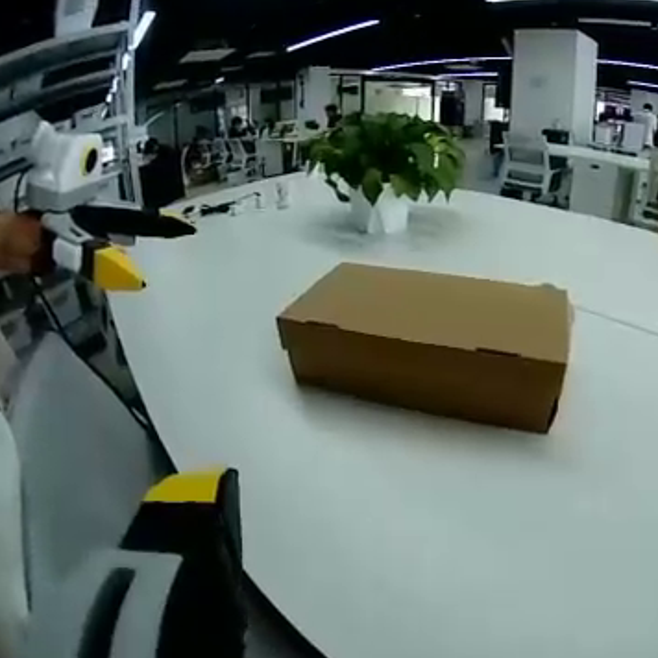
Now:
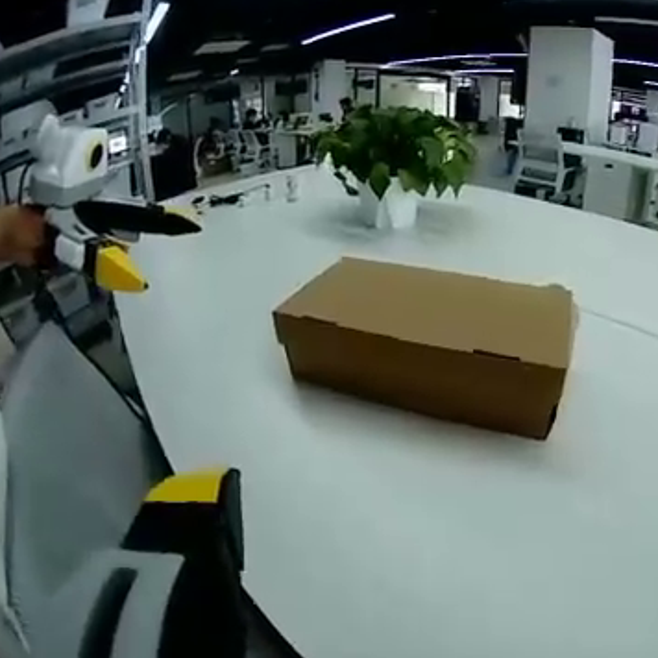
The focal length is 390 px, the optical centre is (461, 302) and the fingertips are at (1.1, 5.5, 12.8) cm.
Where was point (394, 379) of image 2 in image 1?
[397, 379]
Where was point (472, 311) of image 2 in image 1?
[471, 311]
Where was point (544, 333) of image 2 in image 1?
[544, 331]
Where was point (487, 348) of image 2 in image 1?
[490, 346]
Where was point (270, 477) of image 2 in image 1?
[273, 479]
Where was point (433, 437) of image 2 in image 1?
[435, 434]
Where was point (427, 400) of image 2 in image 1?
[430, 398]
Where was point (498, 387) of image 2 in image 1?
[499, 384]
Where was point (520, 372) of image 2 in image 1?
[519, 368]
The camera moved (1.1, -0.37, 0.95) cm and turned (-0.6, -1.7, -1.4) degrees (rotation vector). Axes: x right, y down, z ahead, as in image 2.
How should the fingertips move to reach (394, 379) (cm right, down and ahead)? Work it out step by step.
Match in image 1: (397, 379)
Lens distortion: small
With the camera's turn undone = (397, 379) rotated by (0.6, 1.7, 1.4) degrees = (407, 373)
Disparity in x = 407 - 394 = 13 px
Pixels from centre = 407 - 461 = -54 px
Depth = (focal length × move right - pixels from centre × move ahead) / disparity = (390 × 1.1 - (-54) × 0.95) / 13 = (429 - (-51.3)) / 13 = 480.3 / 13 = 36.9 cm
Right of the camera ≈ -6.5 cm
Down from the camera ≈ 7.5 cm
From the fingertips = (right, down, depth) - fingertips = (-6.5, 7.5, 36.9) - (1.1, 5.5, 12.8) = (-7.6, 2.0, 24.1) cm
Would the fingertips close on that exact spot? no
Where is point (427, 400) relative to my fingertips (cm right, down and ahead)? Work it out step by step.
Match in image 1: (430, 398)
Lens distortion: small
With the camera's turn undone = (430, 398) rotated by (0.6, 1.7, 1.4) degrees = (439, 393)
Disparity in x = 439 - 427 = 12 px
Pixels from centre = 439 - 461 = -22 px
Depth = (focal length × move right - pixels from centre × move ahead) / disparity = (390 × 1.1 - (-22) × 0.95) / 12 = (429 - (-20.9)) / 12 = 449.9 / 12 = 37.5 cm
Right of the camera ≈ -3.3 cm
Down from the camera ≈ 9.7 cm
From the fingertips = (right, down, depth) - fingertips = (-3.3, 9.7, 37.5) - (1.1, 5.5, 12.8) = (-4.4, 4.2, 24.7) cm
Would the fingertips close on that exact spot? no
